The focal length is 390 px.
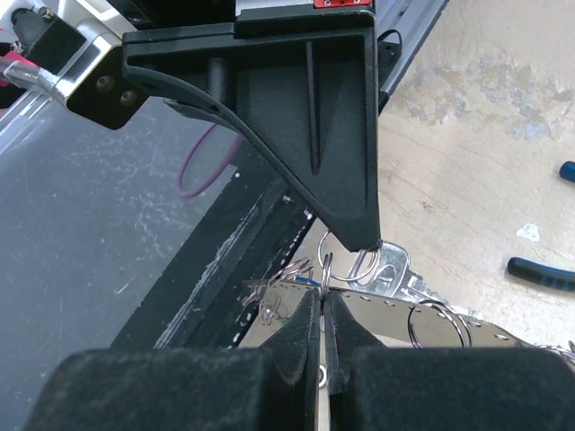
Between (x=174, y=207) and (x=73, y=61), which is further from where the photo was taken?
(x=174, y=207)

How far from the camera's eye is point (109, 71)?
7.78 inches

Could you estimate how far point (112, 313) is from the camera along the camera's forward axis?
0.40m

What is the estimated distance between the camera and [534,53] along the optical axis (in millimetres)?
391

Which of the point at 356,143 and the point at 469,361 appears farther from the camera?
the point at 356,143

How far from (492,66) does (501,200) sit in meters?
0.17

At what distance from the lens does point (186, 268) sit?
397 millimetres

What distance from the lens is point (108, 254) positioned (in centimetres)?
44.3

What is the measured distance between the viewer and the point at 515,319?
10.78 inches

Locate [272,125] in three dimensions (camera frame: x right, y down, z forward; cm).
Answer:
(-0.6, -3.6, 15.7)

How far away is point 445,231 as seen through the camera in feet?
1.08

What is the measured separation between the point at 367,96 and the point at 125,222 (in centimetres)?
38.5

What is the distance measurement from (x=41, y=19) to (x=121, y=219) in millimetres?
305

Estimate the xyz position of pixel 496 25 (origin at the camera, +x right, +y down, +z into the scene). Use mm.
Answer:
(243, -221, 430)

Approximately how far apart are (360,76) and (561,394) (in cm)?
13.6

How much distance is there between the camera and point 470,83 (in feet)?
1.31

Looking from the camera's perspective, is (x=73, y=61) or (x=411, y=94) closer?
(x=73, y=61)
